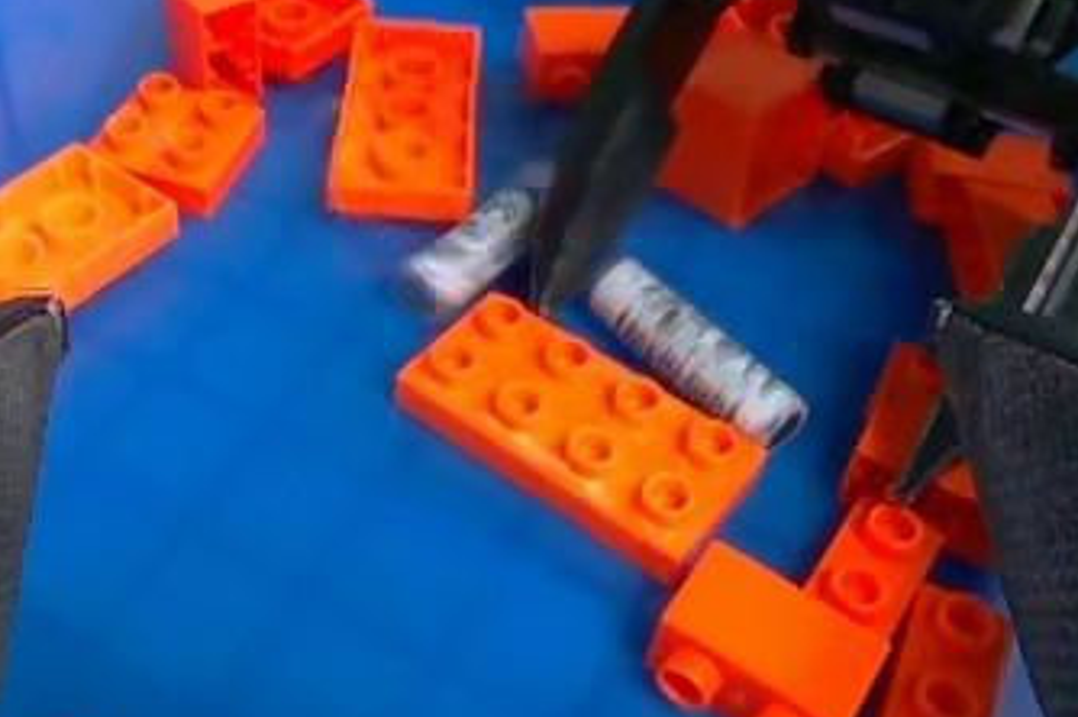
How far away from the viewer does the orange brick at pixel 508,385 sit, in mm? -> Approximately 226 mm
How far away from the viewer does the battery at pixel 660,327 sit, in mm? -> Approximately 239 mm
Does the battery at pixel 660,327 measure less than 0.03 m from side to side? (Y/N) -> Y
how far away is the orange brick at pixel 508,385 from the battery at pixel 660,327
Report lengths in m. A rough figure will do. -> Approximately 0.03 m
